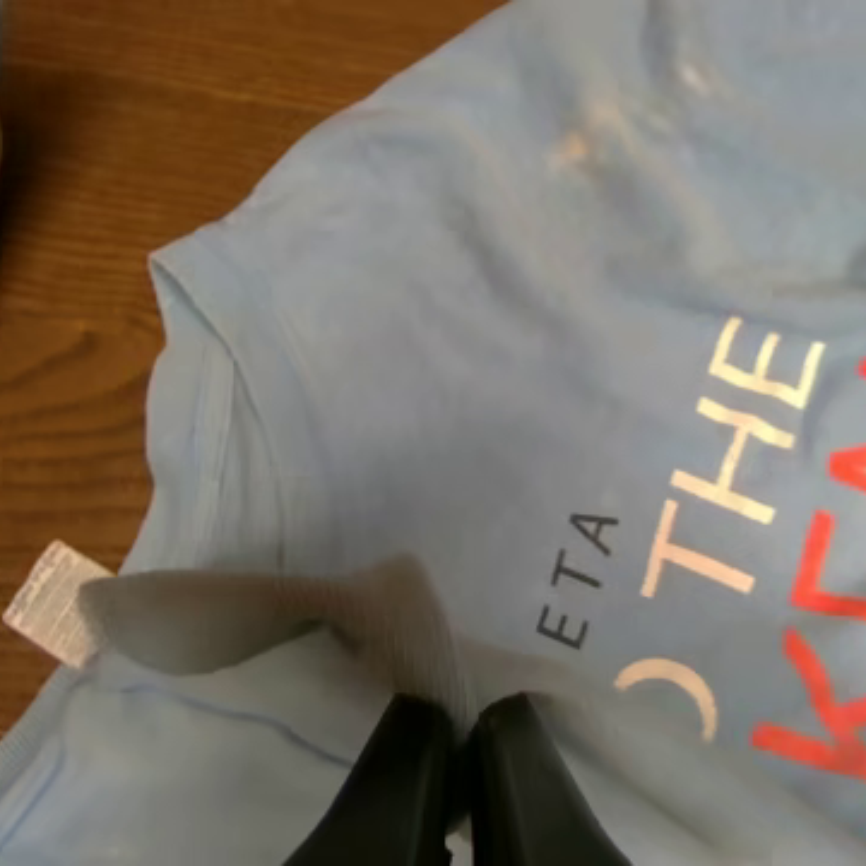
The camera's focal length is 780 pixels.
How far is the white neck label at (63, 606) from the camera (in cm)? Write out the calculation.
Real size ≈ 2.9 cm
Endpoints: (38, 648), (93, 560)
Size in pixels = √((93 − 38)² + (648 − 560)²) = 104 px
Depth = focal length × real size ÷ size in pixels = 780 × 2.9 ÷ 104 = 21.8 cm
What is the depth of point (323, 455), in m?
0.233
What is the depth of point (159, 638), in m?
0.217
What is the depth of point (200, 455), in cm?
23.1
